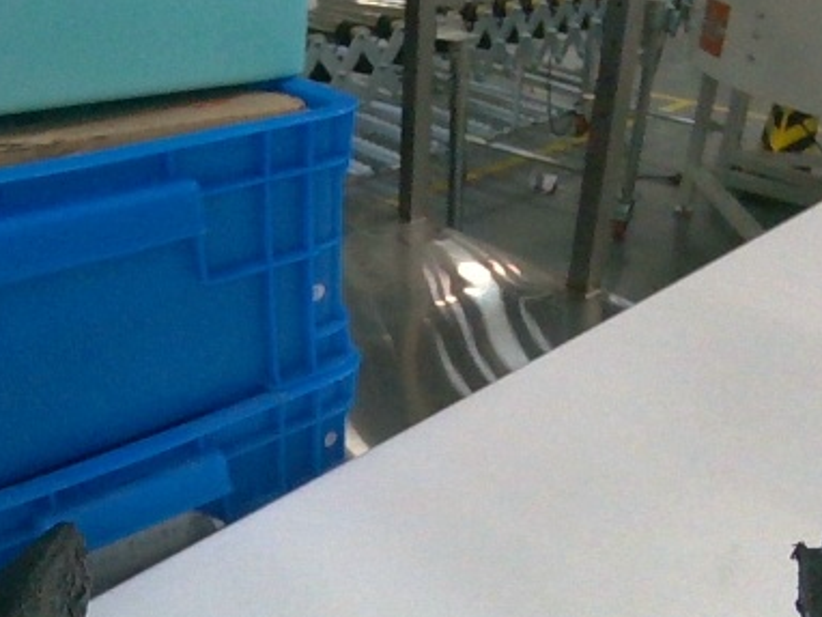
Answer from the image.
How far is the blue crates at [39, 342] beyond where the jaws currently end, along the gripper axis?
27.9 centimetres

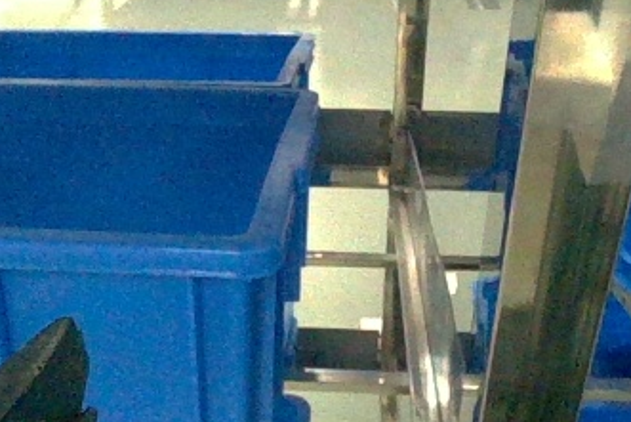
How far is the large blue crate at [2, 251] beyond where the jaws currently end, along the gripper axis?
20.9 centimetres

